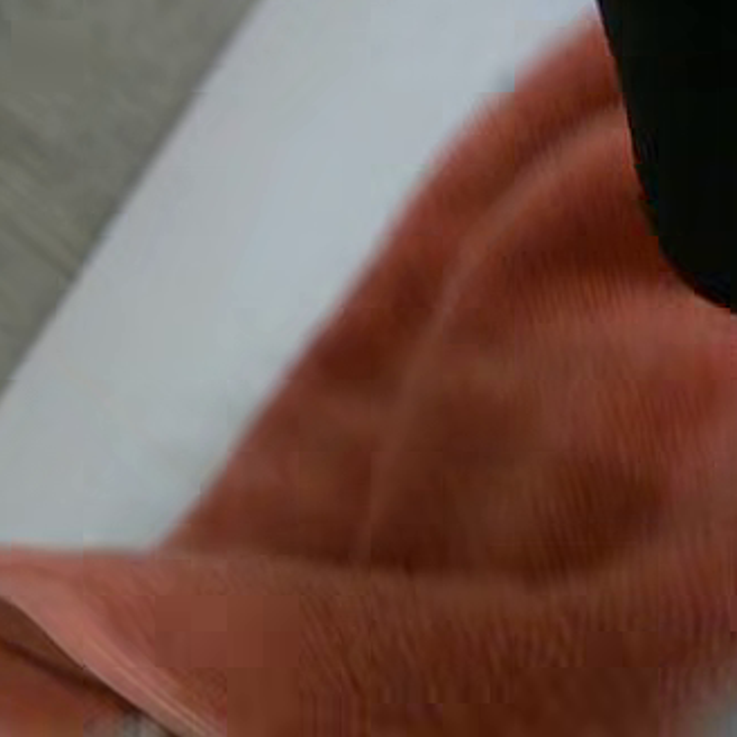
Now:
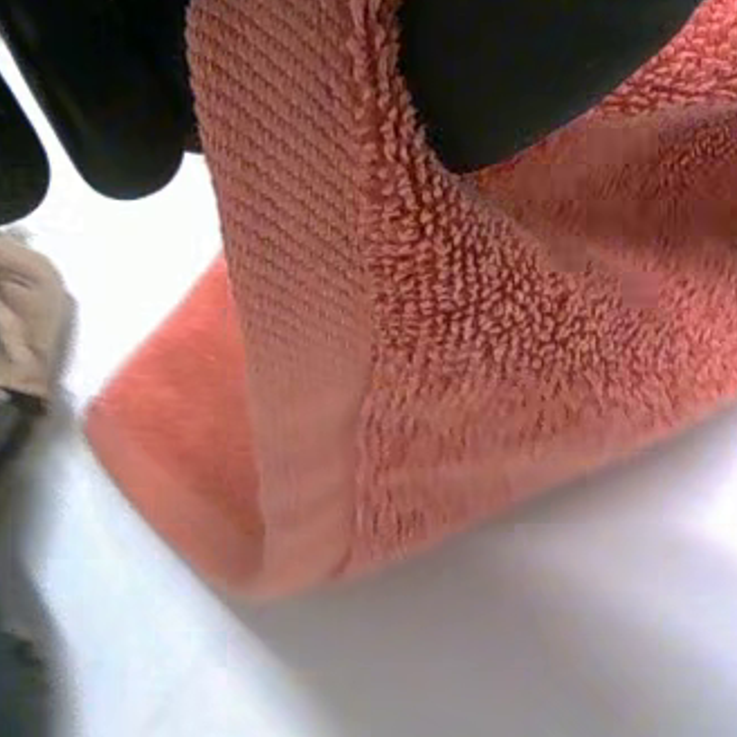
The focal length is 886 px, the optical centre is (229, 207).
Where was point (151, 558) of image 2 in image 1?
out of view
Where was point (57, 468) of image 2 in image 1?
out of view
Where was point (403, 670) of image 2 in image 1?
out of view
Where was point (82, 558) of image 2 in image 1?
out of view
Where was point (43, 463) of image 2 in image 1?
out of view
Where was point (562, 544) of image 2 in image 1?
out of view
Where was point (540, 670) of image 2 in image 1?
out of view
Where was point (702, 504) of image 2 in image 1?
out of view
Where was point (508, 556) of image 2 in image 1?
out of view
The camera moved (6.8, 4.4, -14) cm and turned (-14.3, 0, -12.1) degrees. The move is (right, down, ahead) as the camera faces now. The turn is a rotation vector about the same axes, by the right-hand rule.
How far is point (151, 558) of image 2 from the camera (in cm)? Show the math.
Match in image 1: out of view, so can't triangulate
Depth: about 25.9 cm
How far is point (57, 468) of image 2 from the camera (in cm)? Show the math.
Match in image 1: out of view, so can't triangulate
Depth: about 30.8 cm
